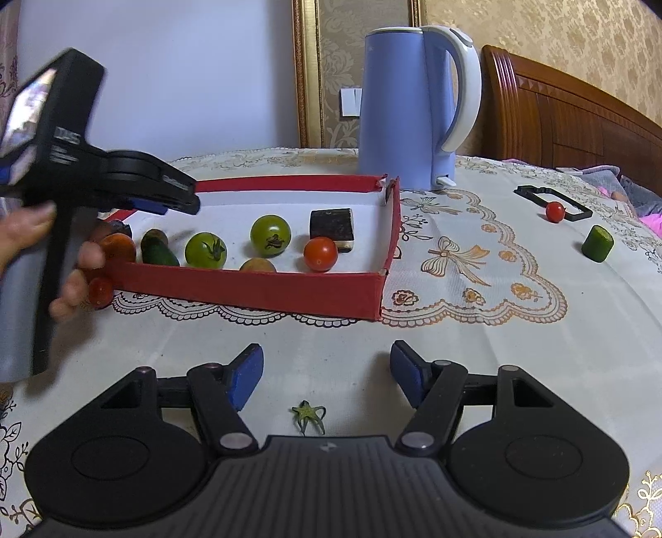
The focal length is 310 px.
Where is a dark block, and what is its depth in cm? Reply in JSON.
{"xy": [332, 229], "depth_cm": 24.3}
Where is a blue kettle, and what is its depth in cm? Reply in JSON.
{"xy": [408, 108], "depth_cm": 34.6}
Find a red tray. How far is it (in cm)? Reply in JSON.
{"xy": [257, 290], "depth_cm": 19.2}
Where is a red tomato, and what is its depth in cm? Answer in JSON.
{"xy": [99, 291], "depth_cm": 20.6}
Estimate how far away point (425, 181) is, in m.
0.39
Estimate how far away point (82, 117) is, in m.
0.13
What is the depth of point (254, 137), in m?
0.95
